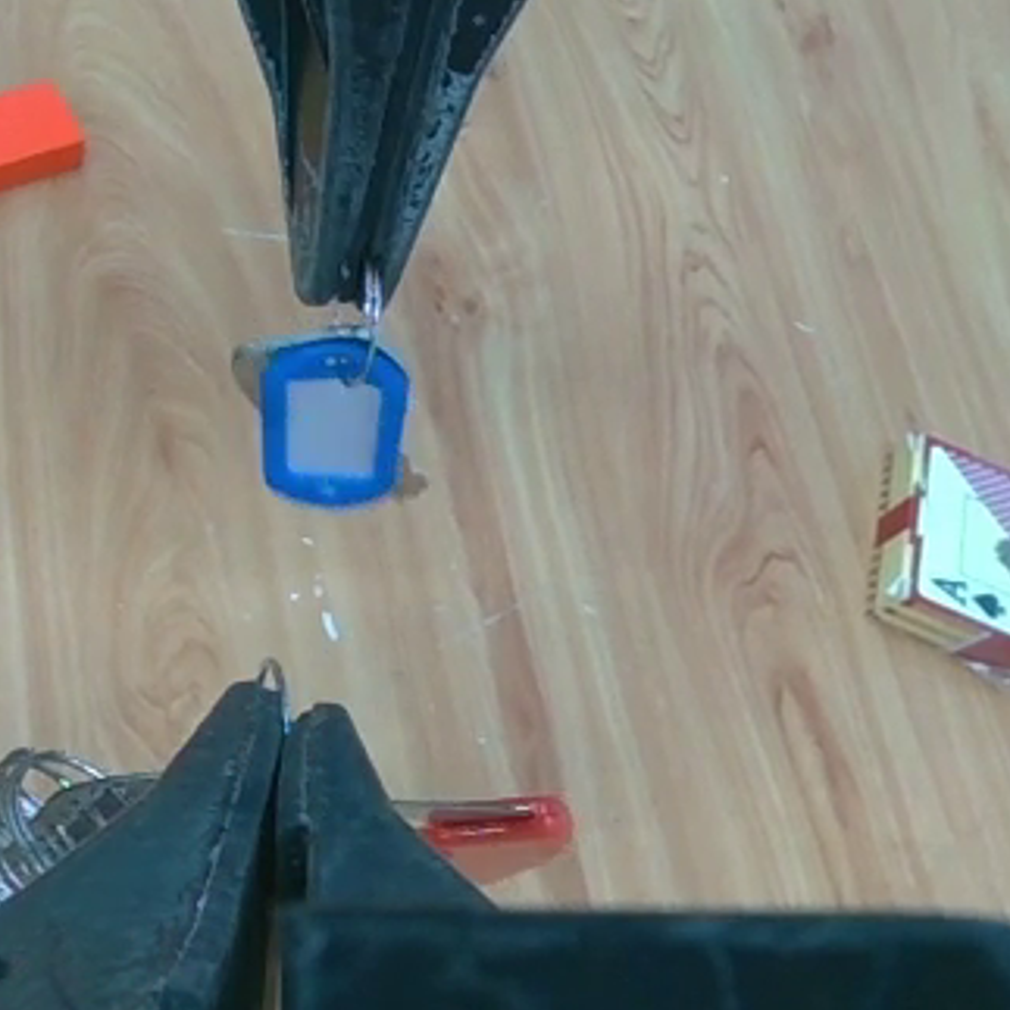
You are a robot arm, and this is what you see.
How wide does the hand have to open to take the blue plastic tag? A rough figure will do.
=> approximately 20 millimeters
